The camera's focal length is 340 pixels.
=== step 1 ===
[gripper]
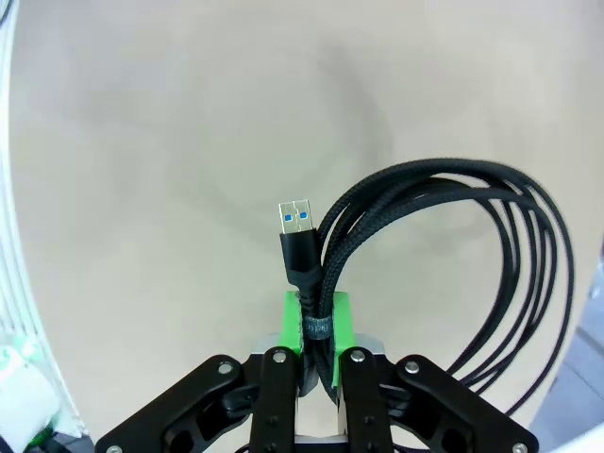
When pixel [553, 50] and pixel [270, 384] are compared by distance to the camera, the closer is pixel [270, 384].
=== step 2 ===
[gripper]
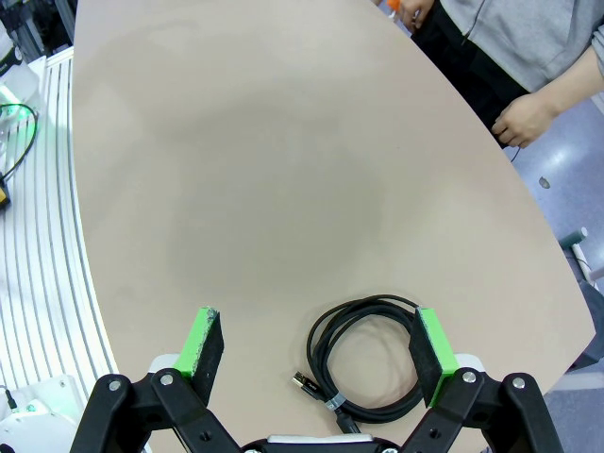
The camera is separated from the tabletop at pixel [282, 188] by 15.7 in.
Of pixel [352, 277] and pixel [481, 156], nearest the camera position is pixel [352, 277].
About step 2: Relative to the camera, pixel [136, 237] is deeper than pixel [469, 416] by 10.8 in.
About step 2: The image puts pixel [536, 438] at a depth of 2.4 in.
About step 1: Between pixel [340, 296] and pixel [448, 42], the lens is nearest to pixel [340, 296].
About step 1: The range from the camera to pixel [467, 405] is 3.1 in.
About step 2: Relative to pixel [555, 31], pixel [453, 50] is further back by 8.7 in.
